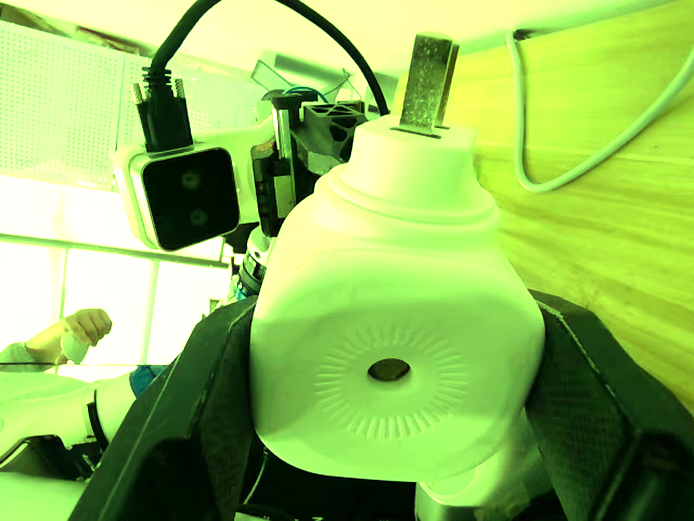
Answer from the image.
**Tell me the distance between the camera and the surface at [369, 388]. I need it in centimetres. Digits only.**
8.4

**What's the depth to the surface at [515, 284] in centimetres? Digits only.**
7.6

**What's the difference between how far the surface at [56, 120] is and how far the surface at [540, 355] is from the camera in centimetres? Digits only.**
100.8

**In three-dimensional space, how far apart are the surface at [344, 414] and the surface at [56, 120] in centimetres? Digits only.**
131.6

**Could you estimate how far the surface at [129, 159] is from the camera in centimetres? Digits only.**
18.7

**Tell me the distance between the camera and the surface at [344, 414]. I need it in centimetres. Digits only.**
8.6

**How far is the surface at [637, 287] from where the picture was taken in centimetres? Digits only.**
27.3

